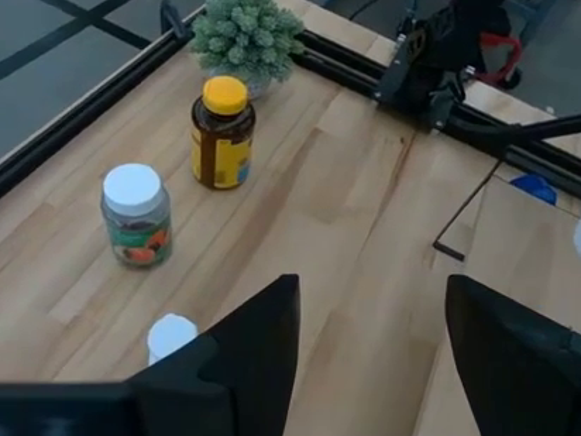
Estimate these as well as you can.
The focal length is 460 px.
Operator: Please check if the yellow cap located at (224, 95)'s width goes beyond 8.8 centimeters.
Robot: No
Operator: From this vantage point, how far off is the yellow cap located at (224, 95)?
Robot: 49.0 centimeters
